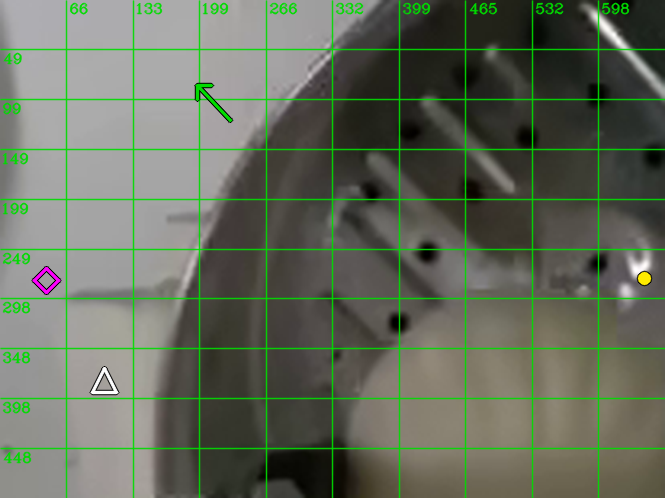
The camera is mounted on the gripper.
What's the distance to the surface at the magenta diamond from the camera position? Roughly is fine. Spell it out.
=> Fifty-one centimetres.
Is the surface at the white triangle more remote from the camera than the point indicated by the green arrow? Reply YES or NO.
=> NO.
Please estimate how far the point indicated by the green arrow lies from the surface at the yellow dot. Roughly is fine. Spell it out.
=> Twenty-three centimetres.
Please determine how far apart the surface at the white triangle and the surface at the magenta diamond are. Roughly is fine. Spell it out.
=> Twenty-two centimetres.
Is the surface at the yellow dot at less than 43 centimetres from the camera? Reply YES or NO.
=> YES.
